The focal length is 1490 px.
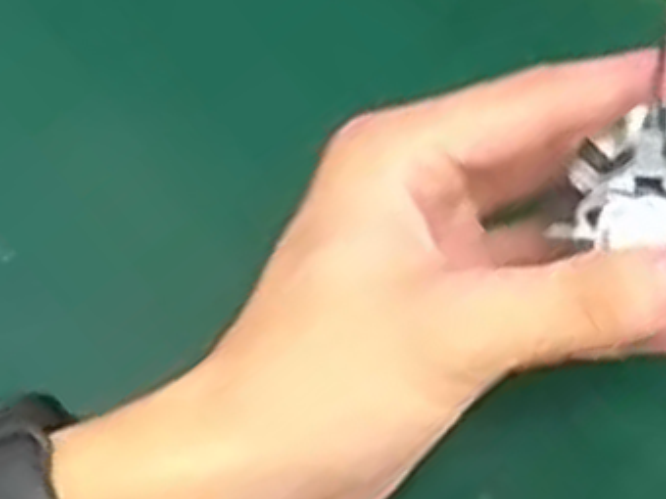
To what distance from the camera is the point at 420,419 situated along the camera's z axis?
308 mm

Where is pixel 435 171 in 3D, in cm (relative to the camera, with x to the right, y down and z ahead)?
(2.3, -1.7, 33.3)

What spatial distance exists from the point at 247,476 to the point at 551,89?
107 millimetres

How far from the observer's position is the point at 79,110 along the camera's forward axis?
0.61m

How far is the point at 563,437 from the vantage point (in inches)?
14.58

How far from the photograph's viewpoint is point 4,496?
33.3 cm

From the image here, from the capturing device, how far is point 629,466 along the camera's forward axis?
1.197ft

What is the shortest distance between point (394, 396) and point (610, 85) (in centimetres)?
8.5

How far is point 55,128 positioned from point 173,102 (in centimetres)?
4.9

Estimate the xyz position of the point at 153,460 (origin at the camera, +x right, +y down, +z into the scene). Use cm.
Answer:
(-3.7, 4.4, 31.2)

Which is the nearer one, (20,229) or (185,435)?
(185,435)

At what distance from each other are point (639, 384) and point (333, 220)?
97 millimetres

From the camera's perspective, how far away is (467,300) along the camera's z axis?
12.12 inches

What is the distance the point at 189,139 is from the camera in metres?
0.60

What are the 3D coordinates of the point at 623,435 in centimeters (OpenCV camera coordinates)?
(7.3, 4.7, 36.7)

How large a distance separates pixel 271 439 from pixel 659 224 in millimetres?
94

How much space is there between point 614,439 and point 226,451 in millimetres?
109

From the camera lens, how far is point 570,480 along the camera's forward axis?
36.7 centimetres

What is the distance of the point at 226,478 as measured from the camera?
1.028 ft
